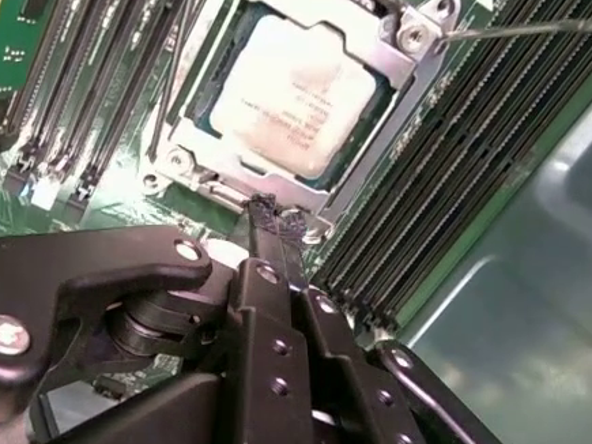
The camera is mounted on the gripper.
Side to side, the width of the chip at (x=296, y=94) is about 4.4 centimetres.
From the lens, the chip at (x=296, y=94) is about 17.0 centimetres away.
